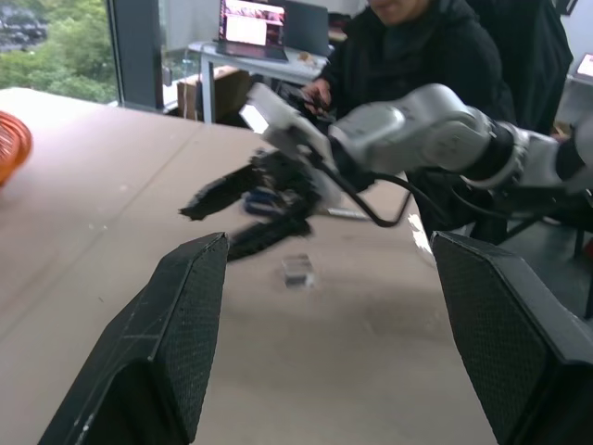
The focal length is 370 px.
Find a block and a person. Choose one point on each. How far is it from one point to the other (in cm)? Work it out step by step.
Block: at (296, 271), depth ~ 35.8 cm
Person: at (417, 45), depth ~ 85.5 cm
Gap in the image plane ~ 54.5 cm
Depth gap = 85.5 - 35.8 = 49.7 cm
Distance = sqrt(gap in the image plane**2 + depth gap**2) = sqrt(54.5**2 + 49.7**2) = 73.8 cm
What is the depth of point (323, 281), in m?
0.371
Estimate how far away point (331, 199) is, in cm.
29.0
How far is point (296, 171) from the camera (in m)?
0.274
